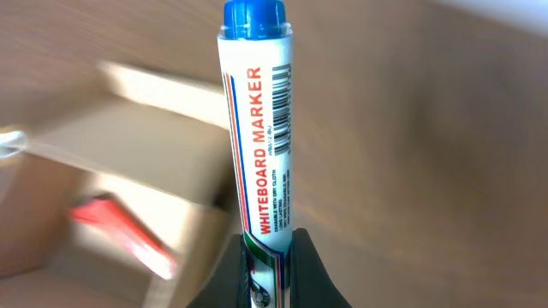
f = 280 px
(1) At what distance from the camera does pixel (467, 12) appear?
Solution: ~37.0 cm.
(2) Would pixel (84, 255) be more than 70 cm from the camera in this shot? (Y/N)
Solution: N.
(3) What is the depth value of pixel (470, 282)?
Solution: ~30.0 cm.
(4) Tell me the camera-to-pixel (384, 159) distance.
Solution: ~33.7 cm.
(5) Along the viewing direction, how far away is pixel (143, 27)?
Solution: ~40.7 cm.
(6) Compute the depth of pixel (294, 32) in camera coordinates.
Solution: ~38.4 cm.
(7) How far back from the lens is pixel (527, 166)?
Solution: ~32.3 cm.
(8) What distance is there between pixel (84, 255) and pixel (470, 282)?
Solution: ~44.9 cm.
